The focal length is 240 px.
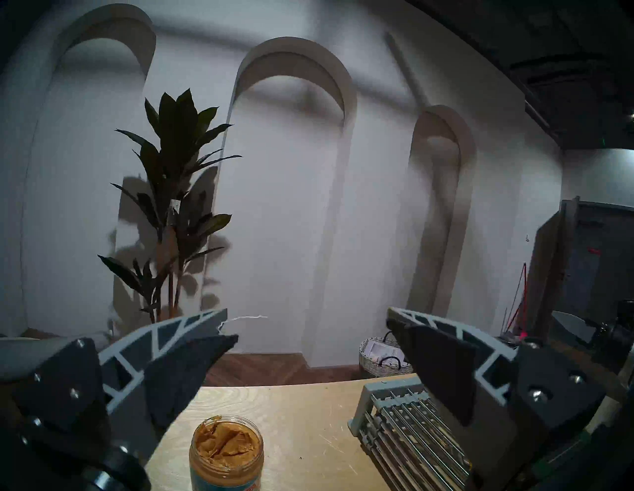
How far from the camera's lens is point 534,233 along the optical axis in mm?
2879

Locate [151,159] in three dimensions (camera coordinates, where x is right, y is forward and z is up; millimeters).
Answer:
(-716, 996, 376)

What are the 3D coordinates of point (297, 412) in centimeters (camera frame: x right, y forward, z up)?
(-2.2, 36.3, -27.3)

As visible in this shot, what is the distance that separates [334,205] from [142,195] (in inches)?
45.91

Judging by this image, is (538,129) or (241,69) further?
(538,129)

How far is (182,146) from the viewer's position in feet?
3.38

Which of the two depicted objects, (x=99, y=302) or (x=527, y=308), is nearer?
(x=99, y=302)

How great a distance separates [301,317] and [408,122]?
1685 millimetres

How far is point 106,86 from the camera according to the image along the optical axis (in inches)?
46.19

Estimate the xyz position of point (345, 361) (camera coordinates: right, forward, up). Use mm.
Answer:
(265, 1831, -924)

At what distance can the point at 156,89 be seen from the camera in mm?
1146

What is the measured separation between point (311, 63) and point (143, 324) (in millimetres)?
2037

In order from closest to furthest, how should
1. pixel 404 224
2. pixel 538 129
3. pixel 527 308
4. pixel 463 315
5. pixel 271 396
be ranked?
pixel 271 396 < pixel 404 224 < pixel 463 315 < pixel 538 129 < pixel 527 308

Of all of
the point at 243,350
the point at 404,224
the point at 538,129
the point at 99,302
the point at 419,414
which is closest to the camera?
the point at 419,414

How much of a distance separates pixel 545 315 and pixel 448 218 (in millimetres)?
2654

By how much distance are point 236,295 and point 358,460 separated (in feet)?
4.91

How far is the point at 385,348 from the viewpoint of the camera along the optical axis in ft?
4.80

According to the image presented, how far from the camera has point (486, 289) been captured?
227.5 centimetres

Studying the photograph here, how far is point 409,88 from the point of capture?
5.500 feet

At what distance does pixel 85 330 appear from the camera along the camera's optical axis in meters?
1.32

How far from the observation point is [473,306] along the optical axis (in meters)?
2.23

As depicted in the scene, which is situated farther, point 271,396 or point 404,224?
point 404,224

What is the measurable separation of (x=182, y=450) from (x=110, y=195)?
5.151 feet
